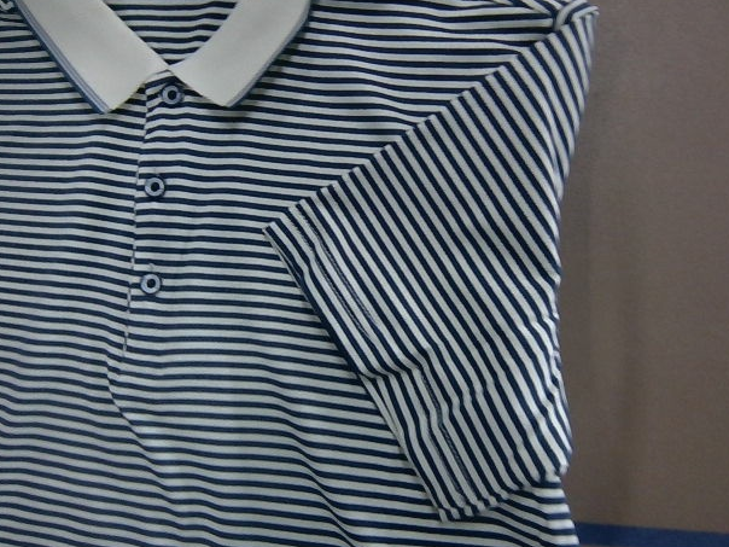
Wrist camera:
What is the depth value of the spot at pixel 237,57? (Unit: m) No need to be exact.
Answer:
It's 0.29 m away.
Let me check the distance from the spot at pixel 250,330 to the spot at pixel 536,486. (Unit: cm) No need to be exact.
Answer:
~15 cm
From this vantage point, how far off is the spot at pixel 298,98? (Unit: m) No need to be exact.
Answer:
Approximately 0.29 m.
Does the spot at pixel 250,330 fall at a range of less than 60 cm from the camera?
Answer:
Yes
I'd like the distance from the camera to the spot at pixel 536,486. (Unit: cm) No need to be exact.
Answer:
The camera is 24 cm from the spot at pixel 536,486.
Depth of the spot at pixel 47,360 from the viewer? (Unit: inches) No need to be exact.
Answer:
Its depth is about 11 in.
